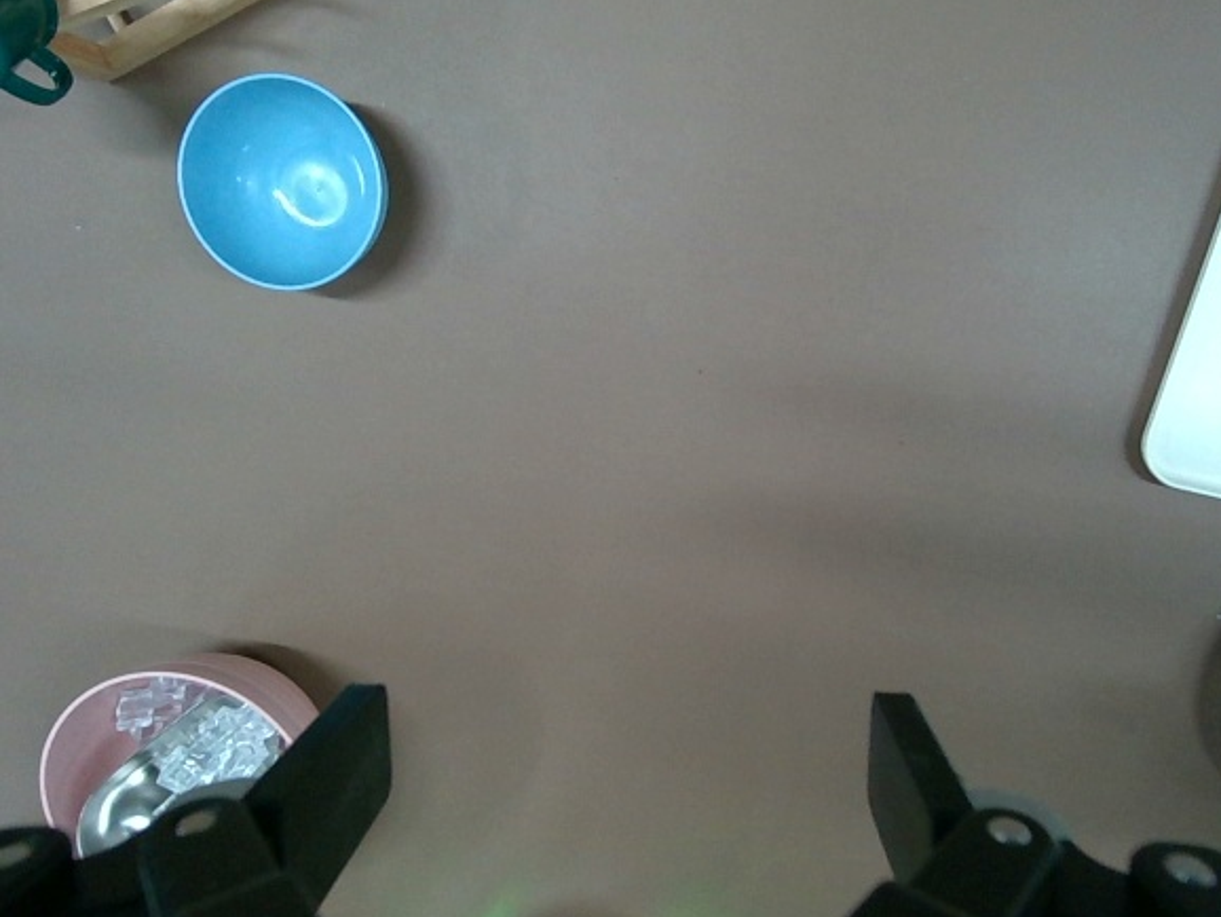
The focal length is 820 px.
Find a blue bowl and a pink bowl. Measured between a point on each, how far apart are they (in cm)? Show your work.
Blue bowl: at (284, 195), depth ≈ 56.3 cm
Pink bowl: at (81, 751), depth ≈ 59.6 cm
Gap in the image plane ≈ 43.1 cm
Depth gap = 59.6 - 56.3 = 3.3 cm
Distance = sqrt(gap in the image plane^2 + depth gap^2) = sqrt(43.1^2 + 3.3^2) = 43.2 cm
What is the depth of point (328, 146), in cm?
55.3
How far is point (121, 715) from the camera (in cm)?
60.6
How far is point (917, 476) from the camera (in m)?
0.605
